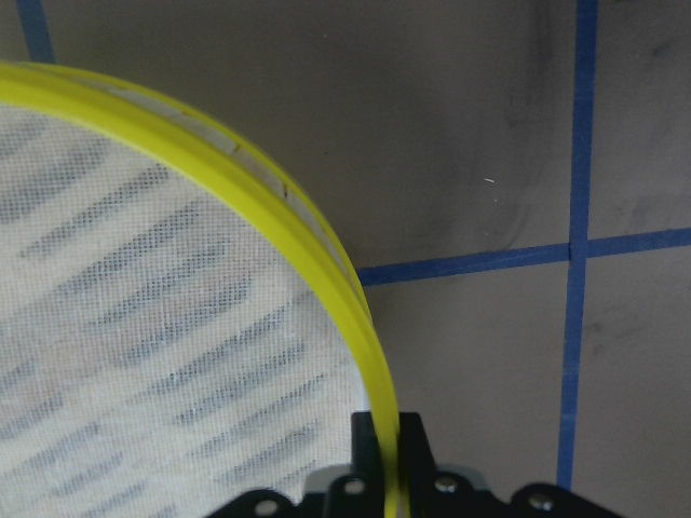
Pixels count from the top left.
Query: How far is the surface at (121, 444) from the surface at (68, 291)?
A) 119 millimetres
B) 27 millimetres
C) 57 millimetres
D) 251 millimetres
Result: C
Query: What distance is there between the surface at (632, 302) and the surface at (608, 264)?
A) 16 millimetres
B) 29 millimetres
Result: B
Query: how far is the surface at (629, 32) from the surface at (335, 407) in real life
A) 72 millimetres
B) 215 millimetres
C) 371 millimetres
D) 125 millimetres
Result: B
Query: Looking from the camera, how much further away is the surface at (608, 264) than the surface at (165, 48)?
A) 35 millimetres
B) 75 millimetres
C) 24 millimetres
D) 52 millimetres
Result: D
